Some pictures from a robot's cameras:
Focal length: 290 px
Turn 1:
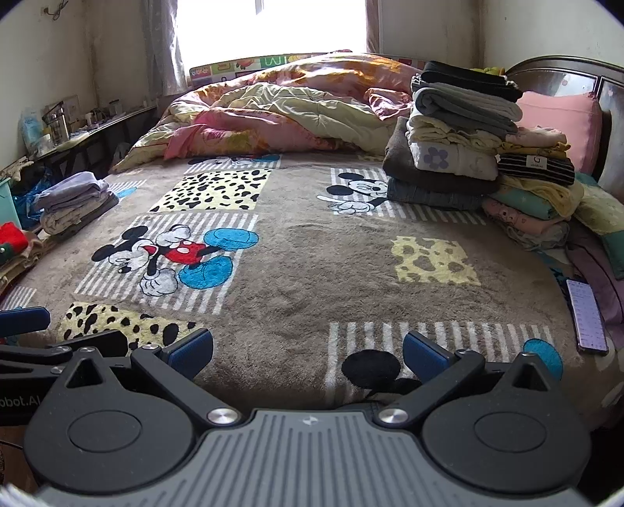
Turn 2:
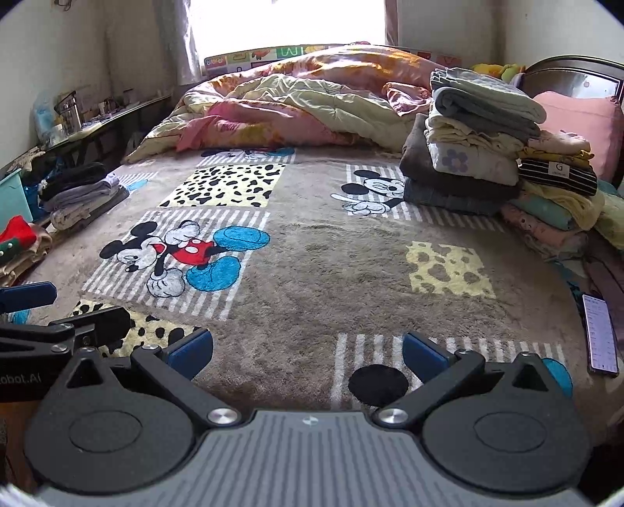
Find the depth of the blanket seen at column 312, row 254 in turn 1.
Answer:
about 19.7 inches
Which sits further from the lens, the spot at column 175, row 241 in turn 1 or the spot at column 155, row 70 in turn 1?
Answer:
the spot at column 155, row 70 in turn 1
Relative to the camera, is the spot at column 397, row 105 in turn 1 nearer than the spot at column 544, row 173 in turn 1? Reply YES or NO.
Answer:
NO
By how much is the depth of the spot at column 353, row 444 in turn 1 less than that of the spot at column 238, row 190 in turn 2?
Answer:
25.7 inches
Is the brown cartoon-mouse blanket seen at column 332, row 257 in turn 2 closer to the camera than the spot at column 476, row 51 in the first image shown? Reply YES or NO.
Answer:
YES
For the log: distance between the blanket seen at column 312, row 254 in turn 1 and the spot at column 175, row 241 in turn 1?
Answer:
about 11.3 inches
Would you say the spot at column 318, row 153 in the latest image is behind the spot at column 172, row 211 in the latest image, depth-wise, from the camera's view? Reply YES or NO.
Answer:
YES
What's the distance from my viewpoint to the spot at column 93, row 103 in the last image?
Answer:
about 60.3 inches
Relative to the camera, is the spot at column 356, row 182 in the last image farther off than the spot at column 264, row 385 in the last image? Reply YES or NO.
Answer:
YES
